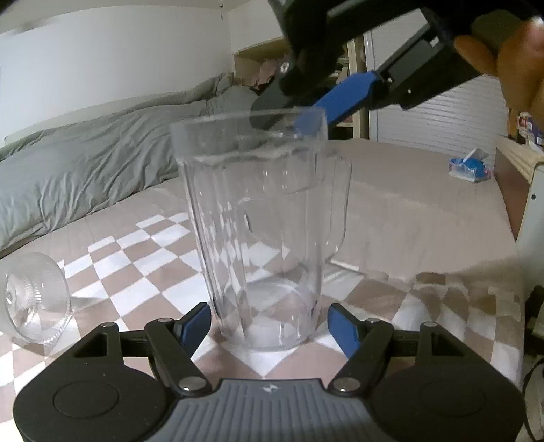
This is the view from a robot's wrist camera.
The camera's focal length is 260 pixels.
Let me check the distance from pixel 270,259 to the checkered cloth at 130,257. Report lengths in cm. Answer in a sentence.
Answer: Pixel 270,259 and the checkered cloth at 130,257 sit about 20.5 centimetres from each other.
What distance separates the checkered cloth at 130,257 from the camera (cm)? Answer in a sentence.
Answer: The distance between the lens and the checkered cloth at 130,257 is 25.3 centimetres.
What is the distance between the camera and pixel 211,233 (cm)? Answer in a sentence.
Answer: The camera depth at pixel 211,233 is 11.6 centimetres.
Let me know the depth of pixel 270,259. Report lengths in cm. Answer in a sentence.
Answer: From the viewpoint of this photo, pixel 270,259 is 11.8 centimetres away.
